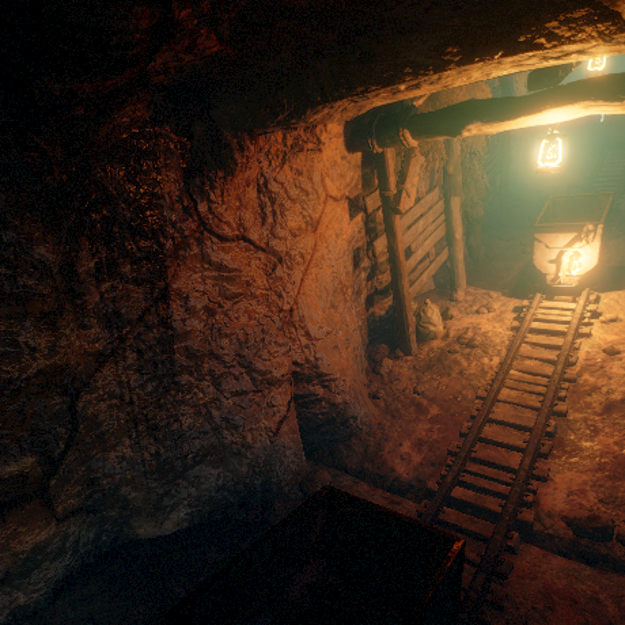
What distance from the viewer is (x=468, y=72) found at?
3942 millimetres

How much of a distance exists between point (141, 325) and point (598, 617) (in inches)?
193

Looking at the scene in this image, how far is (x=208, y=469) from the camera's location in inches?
199

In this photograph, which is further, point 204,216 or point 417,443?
point 417,443

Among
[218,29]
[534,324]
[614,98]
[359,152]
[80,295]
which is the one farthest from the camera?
[534,324]

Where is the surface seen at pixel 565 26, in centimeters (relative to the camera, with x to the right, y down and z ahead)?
(138, -156, 268)

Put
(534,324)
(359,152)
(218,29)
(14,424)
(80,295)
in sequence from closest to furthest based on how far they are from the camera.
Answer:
(218,29), (14,424), (80,295), (359,152), (534,324)

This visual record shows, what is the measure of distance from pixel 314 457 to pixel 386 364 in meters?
2.27

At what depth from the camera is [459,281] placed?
982cm

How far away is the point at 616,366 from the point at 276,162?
5692mm

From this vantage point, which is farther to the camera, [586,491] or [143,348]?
[586,491]

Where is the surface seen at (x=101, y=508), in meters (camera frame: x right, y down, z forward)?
(-2.28, 2.11, 4.33)

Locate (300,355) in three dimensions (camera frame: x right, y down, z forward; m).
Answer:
(-0.18, 0.61, 5.95)

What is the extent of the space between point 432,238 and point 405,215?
4.50ft

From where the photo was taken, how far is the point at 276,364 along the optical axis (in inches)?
219

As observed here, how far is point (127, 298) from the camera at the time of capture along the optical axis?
403 cm

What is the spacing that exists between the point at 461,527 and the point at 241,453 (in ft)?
8.75

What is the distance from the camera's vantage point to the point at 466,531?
4.69 meters

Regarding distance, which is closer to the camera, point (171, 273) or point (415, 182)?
point (171, 273)

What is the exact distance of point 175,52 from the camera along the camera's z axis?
8.81 ft

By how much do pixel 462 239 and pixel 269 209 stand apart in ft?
17.8

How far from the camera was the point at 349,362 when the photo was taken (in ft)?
22.9

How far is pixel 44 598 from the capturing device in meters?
3.72
